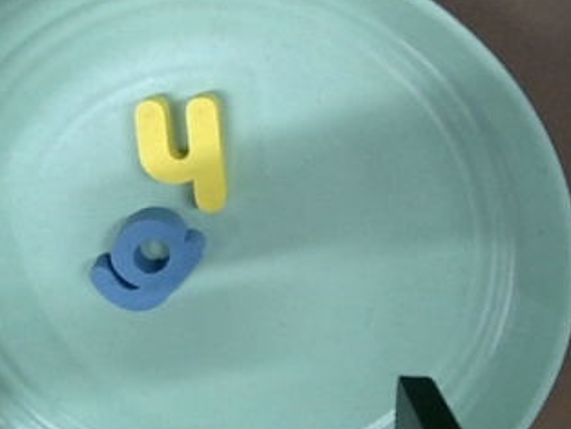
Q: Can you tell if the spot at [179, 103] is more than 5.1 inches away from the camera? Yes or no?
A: Yes
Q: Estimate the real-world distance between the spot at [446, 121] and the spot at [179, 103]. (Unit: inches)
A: 2.9
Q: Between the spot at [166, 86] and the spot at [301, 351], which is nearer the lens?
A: spot at [166, 86]
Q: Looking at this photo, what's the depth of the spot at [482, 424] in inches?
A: 8.7
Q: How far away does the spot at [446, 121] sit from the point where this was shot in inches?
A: 7.7
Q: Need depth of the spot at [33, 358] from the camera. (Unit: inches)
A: 9.1
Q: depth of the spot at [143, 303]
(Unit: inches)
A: 8.5
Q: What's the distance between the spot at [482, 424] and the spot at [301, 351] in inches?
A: 2.3
